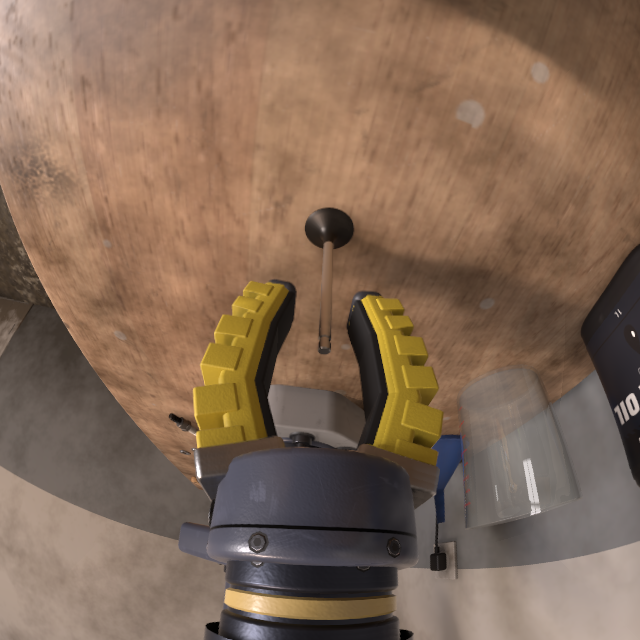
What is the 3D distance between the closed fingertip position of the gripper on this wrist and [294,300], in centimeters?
1.7

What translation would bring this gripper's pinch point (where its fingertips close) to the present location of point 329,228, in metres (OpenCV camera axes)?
(0.004, -0.053, 0.041)

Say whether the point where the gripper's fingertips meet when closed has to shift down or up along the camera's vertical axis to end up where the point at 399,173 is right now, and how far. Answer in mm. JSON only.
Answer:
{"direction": "up", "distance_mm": 78}

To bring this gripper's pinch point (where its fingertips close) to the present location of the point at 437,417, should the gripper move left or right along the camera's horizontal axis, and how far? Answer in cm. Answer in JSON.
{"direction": "right", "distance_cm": 3.3}

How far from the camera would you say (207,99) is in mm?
116

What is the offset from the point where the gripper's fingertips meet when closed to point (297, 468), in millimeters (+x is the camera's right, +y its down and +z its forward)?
(-5, 25, -67)

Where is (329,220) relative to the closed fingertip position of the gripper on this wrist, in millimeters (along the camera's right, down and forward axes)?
(4, -57, 41)

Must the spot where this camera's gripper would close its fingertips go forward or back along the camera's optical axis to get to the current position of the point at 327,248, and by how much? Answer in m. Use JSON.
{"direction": "forward", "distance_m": 0.033}

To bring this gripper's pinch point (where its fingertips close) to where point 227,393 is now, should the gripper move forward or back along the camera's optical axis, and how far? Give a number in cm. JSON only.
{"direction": "back", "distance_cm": 4.2}

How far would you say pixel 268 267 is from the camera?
0.196m

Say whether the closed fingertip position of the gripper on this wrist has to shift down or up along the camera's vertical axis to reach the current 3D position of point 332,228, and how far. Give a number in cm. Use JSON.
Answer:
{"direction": "up", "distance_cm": 5.3}

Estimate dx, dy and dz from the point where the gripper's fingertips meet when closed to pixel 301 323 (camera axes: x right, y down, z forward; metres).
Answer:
(-0.015, -0.001, 0.113)

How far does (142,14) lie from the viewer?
7.7cm

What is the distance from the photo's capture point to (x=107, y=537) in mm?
909

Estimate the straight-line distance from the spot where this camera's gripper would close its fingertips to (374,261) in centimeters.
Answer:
8.4

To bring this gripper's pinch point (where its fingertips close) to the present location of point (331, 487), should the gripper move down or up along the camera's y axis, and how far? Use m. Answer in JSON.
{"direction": "down", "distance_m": 0.027}

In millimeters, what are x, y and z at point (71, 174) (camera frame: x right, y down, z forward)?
(-157, -92, 138)

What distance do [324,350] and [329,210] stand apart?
3.30 inches
